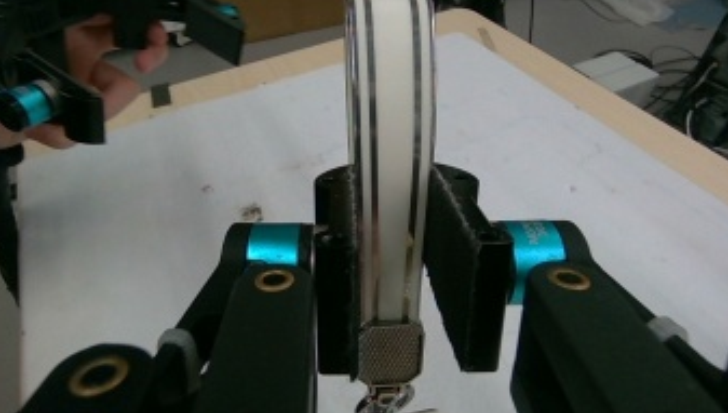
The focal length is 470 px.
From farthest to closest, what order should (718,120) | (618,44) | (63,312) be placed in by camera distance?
(618,44), (718,120), (63,312)

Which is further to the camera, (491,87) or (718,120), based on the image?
(718,120)

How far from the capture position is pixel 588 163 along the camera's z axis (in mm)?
416

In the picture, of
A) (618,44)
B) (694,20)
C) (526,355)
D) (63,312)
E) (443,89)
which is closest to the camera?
(526,355)

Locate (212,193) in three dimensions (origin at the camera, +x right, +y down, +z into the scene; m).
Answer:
(-0.127, -0.011, 0.390)

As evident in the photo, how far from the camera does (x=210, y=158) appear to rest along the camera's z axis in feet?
1.377

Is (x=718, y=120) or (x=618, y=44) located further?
(x=618, y=44)

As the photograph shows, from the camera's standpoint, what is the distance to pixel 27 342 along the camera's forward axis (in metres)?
0.296

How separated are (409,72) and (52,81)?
15.7cm

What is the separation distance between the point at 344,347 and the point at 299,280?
0.067 ft

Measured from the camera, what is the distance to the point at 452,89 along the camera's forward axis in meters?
0.497

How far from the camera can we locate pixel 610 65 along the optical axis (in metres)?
1.470

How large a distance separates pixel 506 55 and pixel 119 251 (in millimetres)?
483

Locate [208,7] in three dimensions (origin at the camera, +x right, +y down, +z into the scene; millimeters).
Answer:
(-82, -105, 240)

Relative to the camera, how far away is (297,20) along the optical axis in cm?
181.6

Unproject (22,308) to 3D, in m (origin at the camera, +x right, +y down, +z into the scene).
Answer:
(-0.235, 0.070, 0.314)

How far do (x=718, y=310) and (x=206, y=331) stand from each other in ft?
1.173

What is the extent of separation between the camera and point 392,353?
94 mm

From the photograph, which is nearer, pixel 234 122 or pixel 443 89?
pixel 234 122

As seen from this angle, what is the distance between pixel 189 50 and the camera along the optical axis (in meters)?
1.772

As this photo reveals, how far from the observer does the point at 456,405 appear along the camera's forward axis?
0.273m

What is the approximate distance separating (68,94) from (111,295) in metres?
0.193

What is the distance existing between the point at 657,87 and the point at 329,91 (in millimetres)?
1592
